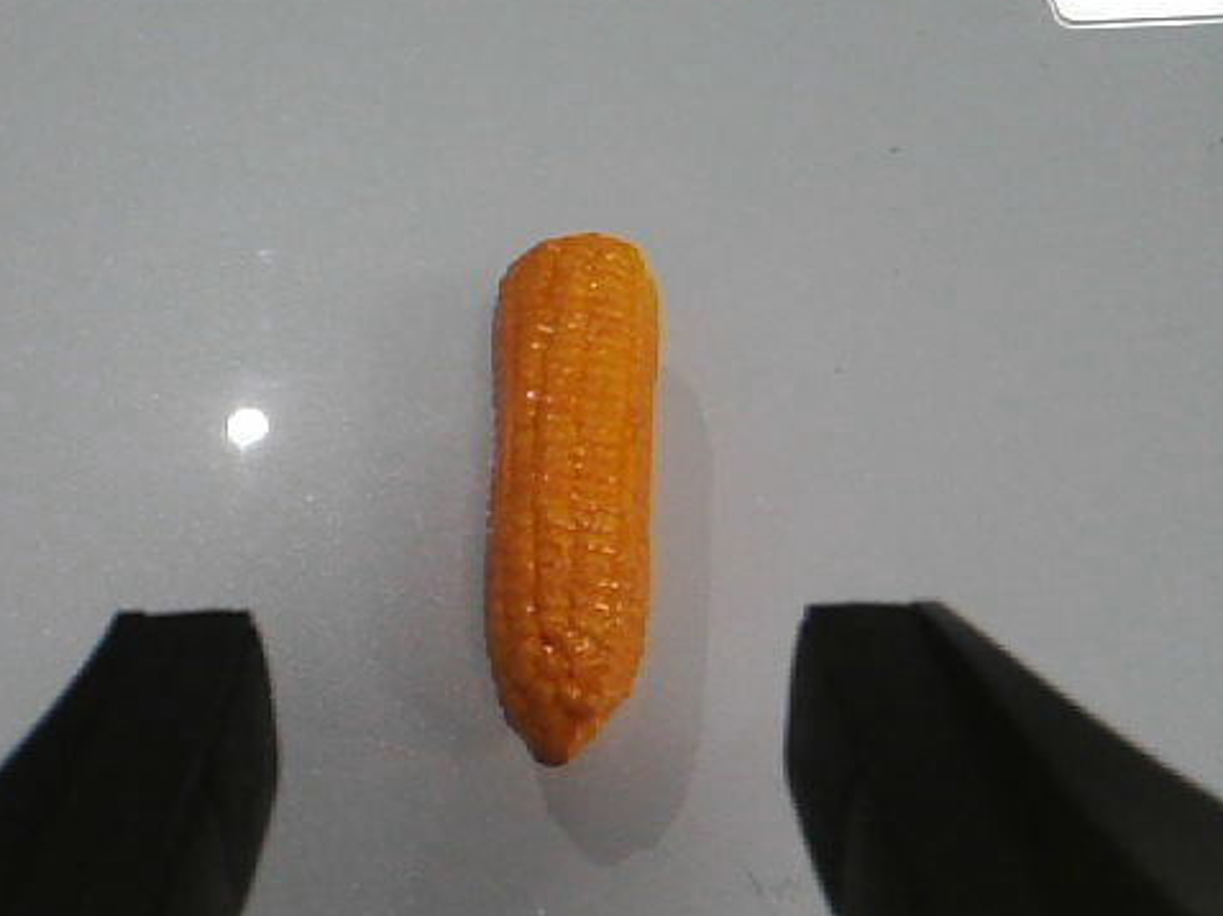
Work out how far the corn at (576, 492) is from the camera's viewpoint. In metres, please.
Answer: Approx. 0.293 metres.
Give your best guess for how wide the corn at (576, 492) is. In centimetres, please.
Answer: Approx. 3.8 centimetres.
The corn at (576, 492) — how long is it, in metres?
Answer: Approx. 0.133 metres.
